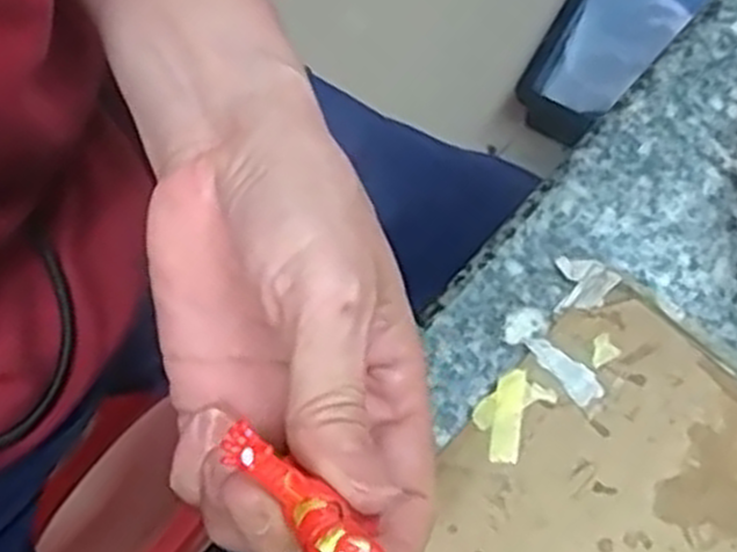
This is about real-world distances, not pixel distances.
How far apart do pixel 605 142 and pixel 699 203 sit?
0.117 feet

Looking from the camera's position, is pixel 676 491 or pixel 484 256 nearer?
pixel 676 491

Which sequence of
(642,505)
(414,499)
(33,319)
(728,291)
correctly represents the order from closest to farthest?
(414,499), (642,505), (728,291), (33,319)

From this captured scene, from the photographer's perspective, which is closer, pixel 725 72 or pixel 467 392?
pixel 467 392

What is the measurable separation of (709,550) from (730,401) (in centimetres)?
4.2

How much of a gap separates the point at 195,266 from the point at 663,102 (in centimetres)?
16.5

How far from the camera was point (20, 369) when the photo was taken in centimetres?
36.7

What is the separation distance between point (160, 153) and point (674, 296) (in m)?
0.162

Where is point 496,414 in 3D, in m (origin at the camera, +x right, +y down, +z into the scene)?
(0.037, 0.040, 0.267)

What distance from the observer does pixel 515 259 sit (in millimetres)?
287

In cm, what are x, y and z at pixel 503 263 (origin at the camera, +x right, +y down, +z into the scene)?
(4.2, -0.4, 28.7)

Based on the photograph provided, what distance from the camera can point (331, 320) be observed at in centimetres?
21.6

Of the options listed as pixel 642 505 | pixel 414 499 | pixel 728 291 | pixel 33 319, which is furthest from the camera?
pixel 33 319

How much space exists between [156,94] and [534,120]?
775 mm

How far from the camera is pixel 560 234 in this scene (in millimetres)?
289

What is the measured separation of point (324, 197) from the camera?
0.753 ft

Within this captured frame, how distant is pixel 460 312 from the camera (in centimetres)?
28.2

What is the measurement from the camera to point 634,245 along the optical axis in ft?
0.945

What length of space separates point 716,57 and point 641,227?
0.226 feet

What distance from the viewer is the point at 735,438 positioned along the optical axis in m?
0.262

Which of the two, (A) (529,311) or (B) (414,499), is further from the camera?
(A) (529,311)

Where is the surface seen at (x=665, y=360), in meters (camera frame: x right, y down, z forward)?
(0.087, 0.025, 0.269)

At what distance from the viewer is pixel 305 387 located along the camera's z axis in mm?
216
